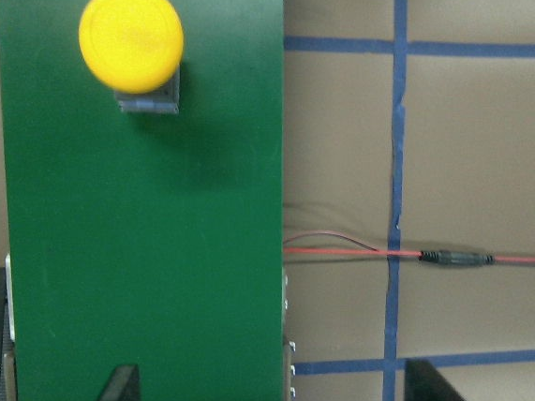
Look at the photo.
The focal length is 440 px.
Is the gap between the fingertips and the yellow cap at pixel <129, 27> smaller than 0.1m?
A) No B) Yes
A
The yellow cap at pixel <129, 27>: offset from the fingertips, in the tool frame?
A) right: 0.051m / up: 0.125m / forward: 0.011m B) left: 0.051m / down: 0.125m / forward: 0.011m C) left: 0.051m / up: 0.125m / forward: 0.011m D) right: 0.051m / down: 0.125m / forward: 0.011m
C
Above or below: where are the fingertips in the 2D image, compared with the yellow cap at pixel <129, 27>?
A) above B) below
B
